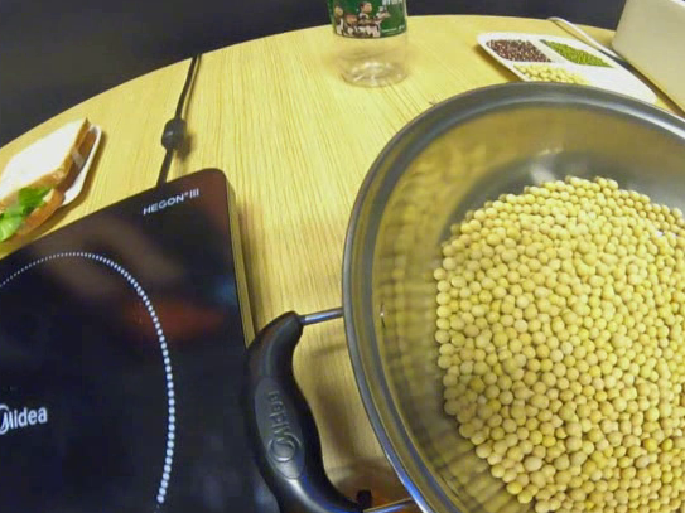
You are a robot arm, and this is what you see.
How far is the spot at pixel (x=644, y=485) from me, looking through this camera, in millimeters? Roughly 101 mm.
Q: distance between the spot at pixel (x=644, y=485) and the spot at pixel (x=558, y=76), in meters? It's about 0.313 m.
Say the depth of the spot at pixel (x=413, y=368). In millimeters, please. The camera is 136 mm from the spot at pixel (x=413, y=368).
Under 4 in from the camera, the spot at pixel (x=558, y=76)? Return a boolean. false
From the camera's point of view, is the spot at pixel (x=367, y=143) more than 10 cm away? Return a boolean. true
